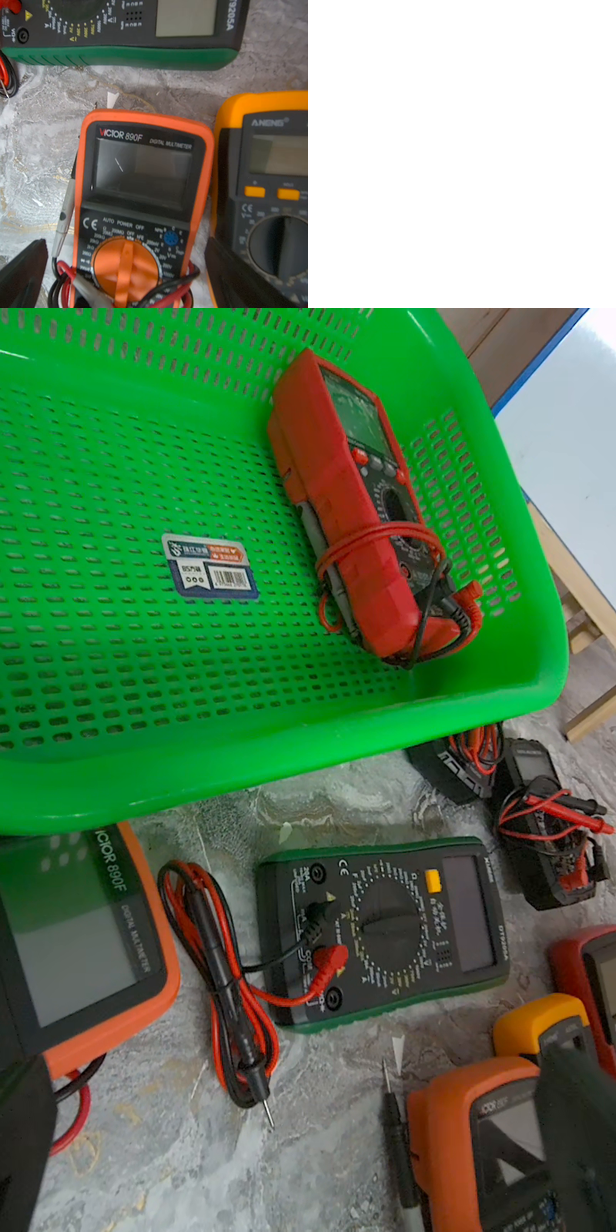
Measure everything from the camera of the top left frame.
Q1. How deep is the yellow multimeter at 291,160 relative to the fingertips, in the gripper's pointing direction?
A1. around 0.024 m

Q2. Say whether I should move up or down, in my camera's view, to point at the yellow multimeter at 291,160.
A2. up

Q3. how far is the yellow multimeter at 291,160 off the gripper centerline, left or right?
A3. right 0.092 m

